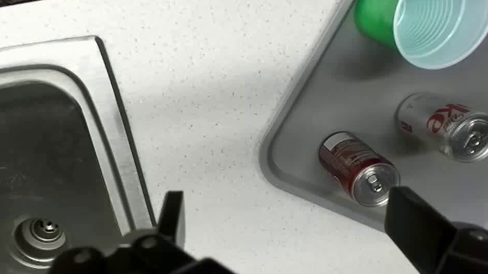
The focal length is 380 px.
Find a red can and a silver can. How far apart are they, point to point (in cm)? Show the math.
Red can: pixel (366, 175), depth: about 40.0 cm
Silver can: pixel (453, 127), depth: about 39.4 cm
Offset in the image plane: about 10.0 cm
Depth offset = 40.0 - 39.4 = 0.6 cm
Total distance = sqrt(offset in the image plane^2 + depth offset^2) = sqrt(10.0^2 + 0.6^2) = 10.0 cm
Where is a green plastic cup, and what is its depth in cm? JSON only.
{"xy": [428, 17], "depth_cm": 39.8}
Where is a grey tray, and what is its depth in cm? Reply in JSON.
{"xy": [359, 80], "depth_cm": 46.5}
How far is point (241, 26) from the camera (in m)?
0.428
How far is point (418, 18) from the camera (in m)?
0.411
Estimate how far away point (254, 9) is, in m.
0.422
